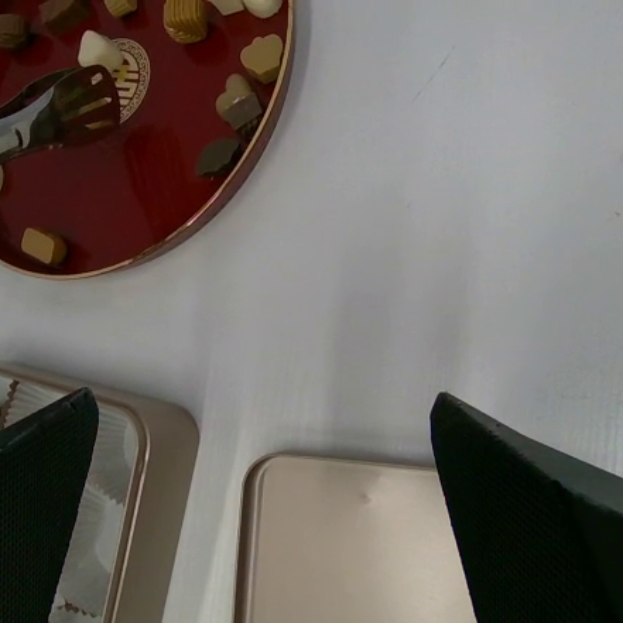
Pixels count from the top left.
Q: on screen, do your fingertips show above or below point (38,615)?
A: The fingertips appear above point (38,615) in the shot.
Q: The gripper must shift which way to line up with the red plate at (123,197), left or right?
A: For the red plate at (123,197), it's left.
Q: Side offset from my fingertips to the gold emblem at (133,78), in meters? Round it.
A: Close to 0.10 m to the left.
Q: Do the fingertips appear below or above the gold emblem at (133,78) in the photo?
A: The fingertips appear below the gold emblem at (133,78) in the photo.
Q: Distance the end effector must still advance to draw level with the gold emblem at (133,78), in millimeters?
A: 313 mm more.
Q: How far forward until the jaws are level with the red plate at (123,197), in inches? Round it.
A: It's 9 in.
